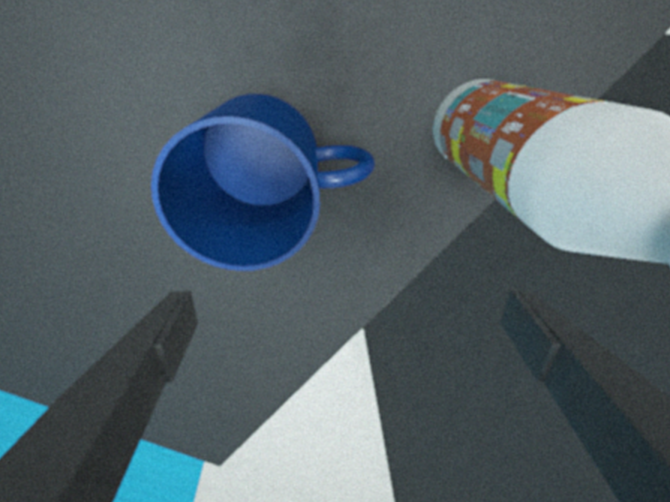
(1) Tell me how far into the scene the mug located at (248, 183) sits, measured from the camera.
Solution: 10.8 in.
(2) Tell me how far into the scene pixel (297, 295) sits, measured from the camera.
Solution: 13.5 in.
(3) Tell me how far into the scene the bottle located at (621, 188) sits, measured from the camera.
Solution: 4.8 in.
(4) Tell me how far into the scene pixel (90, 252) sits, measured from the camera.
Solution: 11.9 in.
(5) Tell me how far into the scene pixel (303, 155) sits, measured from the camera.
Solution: 6.9 in.
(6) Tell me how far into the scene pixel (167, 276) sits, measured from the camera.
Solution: 12.6 in.
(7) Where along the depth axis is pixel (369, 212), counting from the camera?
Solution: 11.8 in.
